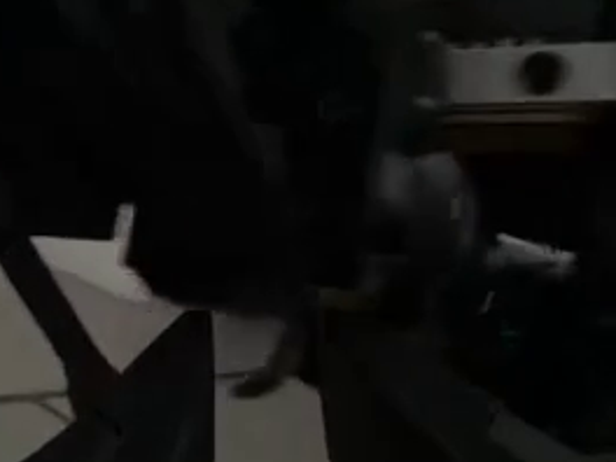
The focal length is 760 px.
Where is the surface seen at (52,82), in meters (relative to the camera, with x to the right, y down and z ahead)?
(-0.033, -0.019, 0.095)

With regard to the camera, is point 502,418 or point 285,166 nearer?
point 502,418

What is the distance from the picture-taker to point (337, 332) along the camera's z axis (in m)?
0.098

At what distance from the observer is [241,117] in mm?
96

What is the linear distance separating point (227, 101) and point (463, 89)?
0.036 metres

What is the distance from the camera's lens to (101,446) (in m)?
0.064

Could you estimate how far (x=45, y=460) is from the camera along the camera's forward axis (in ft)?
0.204

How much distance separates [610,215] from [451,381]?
0.142 ft

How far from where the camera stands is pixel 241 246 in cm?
11.1

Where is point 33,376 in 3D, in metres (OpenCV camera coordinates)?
(-1.174, 0.626, 3.126)

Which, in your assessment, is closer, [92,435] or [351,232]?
[92,435]

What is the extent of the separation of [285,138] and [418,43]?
24 mm

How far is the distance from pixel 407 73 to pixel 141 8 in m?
0.039

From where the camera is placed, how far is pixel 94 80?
0.092m

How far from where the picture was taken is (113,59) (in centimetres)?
8.8

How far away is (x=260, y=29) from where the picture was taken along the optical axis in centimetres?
9.8

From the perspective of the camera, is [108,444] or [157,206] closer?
[108,444]

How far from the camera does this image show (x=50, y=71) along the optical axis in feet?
0.305

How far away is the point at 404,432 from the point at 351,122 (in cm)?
4.2

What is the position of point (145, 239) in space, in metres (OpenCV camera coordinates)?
(-0.025, 0.001, 0.113)

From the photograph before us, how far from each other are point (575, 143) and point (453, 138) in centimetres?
1.7
